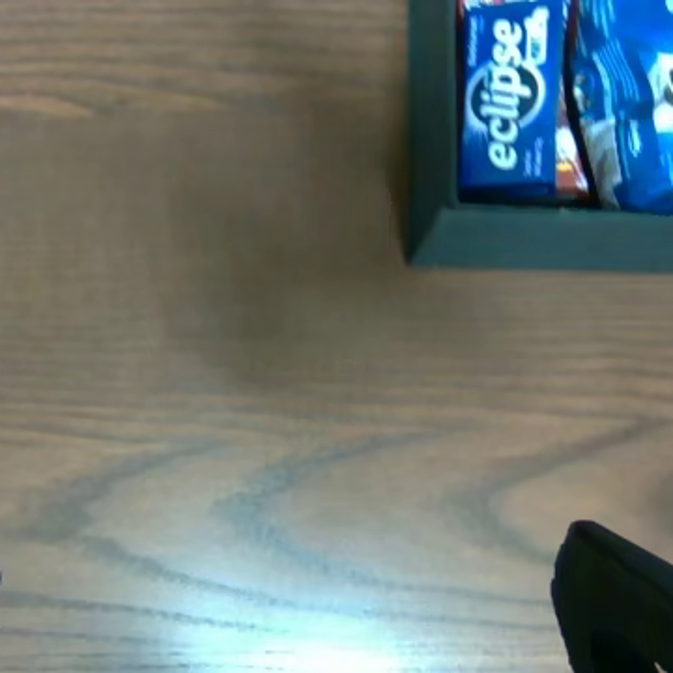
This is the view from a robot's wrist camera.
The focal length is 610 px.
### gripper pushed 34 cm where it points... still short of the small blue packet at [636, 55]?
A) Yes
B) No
B)

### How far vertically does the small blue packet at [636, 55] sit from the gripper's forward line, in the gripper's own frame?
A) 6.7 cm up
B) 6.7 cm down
A)

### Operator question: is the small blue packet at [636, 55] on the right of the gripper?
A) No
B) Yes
B)

